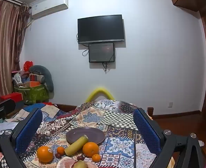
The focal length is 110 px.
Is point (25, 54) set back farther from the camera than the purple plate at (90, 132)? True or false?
true
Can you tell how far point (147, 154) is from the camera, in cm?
36.4 cm
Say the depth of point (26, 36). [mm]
1777 mm
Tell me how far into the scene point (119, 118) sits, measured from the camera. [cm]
71.6 cm
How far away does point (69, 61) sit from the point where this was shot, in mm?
1742 mm
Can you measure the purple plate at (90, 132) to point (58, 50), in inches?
64.2 in
